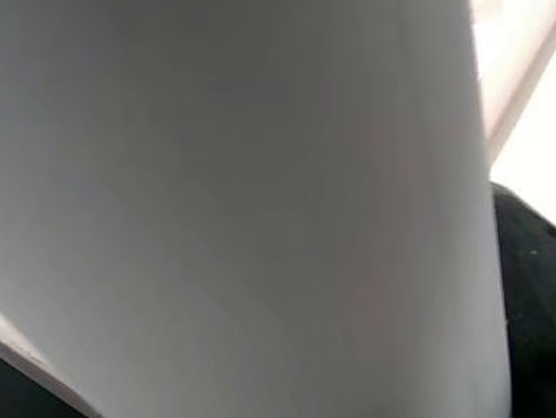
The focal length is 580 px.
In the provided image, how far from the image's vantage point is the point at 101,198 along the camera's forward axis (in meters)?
0.051

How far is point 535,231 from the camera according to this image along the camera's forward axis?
0.228ft

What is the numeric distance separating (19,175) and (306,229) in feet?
0.085

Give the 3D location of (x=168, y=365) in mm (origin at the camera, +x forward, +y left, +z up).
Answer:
(63, 12, -17)

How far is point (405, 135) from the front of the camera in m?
0.056

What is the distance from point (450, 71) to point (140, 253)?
3.5cm

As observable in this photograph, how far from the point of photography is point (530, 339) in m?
0.062

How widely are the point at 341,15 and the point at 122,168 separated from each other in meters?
0.023

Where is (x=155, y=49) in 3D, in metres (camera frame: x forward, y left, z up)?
(0.046, 0.010, 0.013)

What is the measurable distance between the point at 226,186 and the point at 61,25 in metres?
0.019

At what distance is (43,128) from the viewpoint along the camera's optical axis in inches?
1.90

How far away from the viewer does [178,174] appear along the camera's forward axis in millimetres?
51

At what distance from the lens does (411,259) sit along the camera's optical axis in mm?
60

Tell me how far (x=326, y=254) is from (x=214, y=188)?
0.013 meters

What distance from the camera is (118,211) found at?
0.052 meters

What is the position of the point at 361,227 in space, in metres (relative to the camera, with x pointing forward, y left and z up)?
(0.057, -0.008, -0.002)

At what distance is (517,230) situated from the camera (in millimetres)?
70
